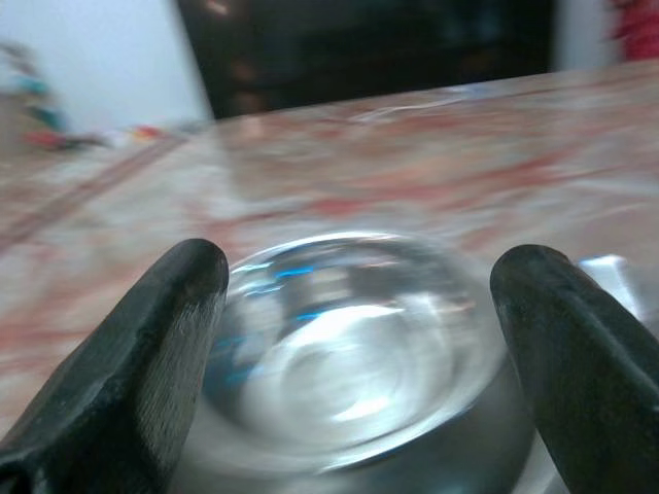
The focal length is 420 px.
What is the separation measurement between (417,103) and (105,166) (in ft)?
2.082

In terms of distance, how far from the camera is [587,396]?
6.7 centimetres

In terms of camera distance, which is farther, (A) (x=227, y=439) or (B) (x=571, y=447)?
(A) (x=227, y=439)

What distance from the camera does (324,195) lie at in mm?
440

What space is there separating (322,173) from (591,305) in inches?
17.66

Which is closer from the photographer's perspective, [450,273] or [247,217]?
[450,273]

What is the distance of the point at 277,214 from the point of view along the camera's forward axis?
41.8 cm

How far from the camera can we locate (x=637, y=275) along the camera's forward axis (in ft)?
0.794

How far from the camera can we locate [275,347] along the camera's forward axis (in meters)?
0.214

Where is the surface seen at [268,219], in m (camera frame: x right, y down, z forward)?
(-0.063, -0.027, 0.411)

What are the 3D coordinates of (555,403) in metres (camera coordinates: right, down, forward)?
(0.041, 0.029, 0.076)

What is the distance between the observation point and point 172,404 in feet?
0.232

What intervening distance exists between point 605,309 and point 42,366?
31.9 cm

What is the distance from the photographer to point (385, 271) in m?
0.222

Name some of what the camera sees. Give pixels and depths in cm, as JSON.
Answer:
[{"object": "blurred bowl", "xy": [351, 341], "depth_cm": 21.5}]

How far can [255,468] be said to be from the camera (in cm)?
12.6

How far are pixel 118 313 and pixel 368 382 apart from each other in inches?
5.78
